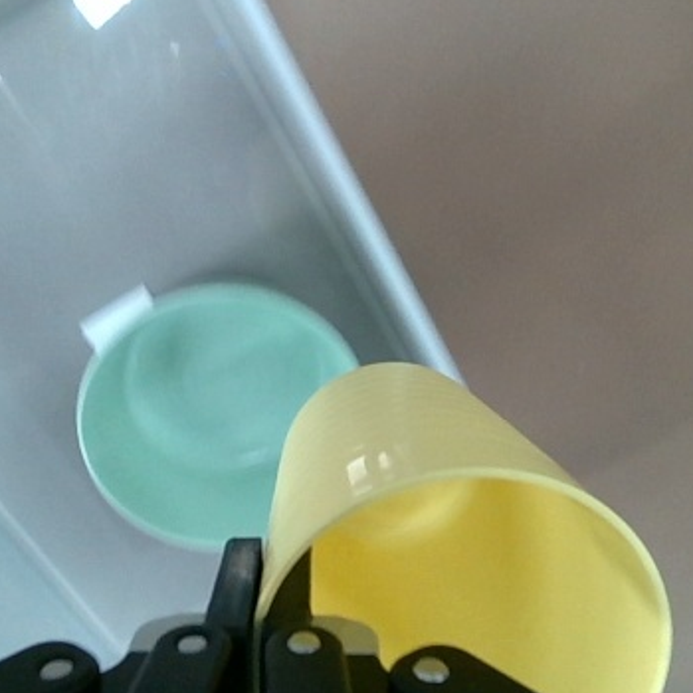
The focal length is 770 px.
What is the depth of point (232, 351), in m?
0.36
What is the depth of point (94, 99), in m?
0.32
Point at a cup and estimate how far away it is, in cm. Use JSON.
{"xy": [187, 402], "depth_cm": 36.5}
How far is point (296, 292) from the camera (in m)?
0.35
